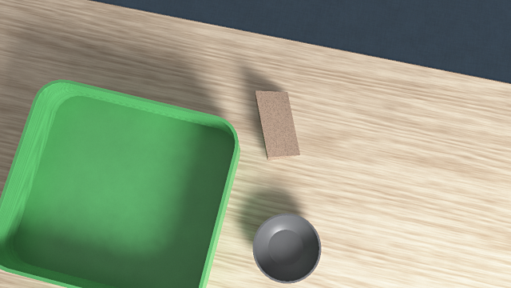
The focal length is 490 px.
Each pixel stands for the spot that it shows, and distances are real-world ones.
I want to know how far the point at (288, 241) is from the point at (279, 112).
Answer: 8 inches
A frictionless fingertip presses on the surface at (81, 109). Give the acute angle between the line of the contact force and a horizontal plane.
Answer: 90°
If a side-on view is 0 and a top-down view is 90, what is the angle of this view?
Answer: 80°
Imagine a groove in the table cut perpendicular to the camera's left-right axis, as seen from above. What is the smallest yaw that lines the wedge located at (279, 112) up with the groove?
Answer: 9°
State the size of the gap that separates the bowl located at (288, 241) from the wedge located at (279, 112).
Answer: 3 inches
